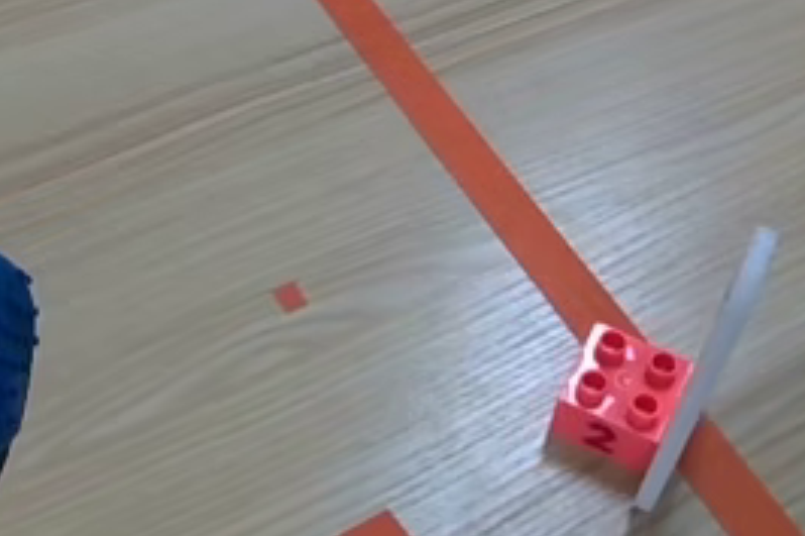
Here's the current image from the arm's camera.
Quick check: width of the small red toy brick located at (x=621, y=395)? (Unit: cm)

Approx. 2.9 cm

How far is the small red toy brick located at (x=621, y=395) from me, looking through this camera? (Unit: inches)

Approx. 13.6 in

